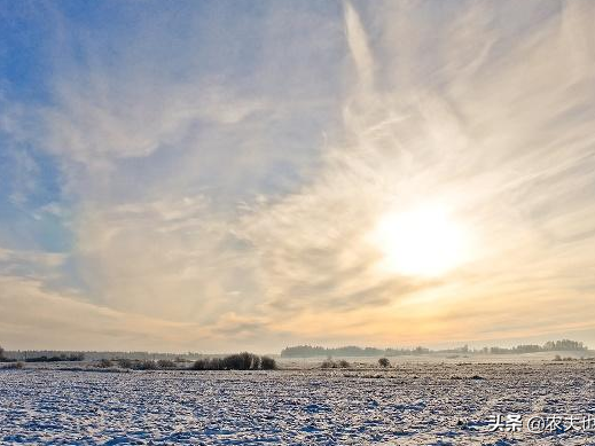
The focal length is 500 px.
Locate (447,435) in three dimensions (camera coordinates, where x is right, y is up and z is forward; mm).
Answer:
(5025, -7119, 16534)

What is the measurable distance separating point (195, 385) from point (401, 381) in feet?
61.2

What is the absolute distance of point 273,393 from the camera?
33613mm

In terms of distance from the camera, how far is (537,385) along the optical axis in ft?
123

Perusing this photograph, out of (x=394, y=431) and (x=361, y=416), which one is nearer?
(x=394, y=431)

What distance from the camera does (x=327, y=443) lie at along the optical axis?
15.5m

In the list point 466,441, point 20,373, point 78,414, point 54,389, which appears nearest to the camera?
point 466,441

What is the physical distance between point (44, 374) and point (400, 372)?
4614cm

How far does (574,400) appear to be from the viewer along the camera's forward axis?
1017 inches

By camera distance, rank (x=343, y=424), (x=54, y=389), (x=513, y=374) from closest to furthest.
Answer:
(x=343, y=424), (x=54, y=389), (x=513, y=374)

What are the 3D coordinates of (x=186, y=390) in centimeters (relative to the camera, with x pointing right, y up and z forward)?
(-834, -1262, 3717)

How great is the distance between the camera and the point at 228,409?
2448 centimetres

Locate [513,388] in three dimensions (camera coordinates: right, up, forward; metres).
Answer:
(15.54, -11.95, 35.61)

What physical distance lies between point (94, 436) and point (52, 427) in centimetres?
295

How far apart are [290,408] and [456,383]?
21.7 metres

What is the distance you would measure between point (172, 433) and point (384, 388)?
23.7 metres

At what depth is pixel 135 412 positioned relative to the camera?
23592 millimetres

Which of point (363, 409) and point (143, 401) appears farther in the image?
point (143, 401)

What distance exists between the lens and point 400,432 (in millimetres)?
17226

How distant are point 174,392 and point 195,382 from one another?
12.6 metres

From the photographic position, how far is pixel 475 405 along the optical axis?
24.6 meters

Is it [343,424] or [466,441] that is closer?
[466,441]

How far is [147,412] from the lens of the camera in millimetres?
23606
